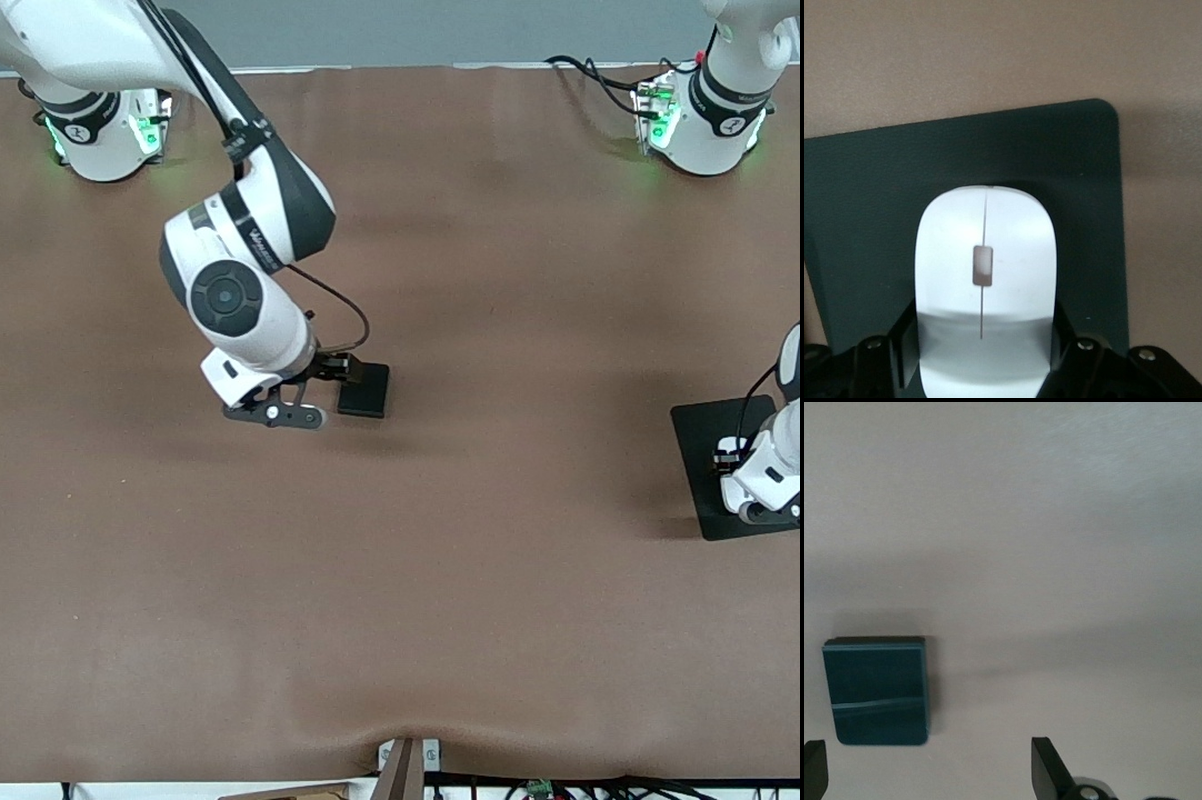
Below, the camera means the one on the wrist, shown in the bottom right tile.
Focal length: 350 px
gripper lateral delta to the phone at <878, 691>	Left: 4.0 cm
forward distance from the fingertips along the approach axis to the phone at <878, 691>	7.9 cm
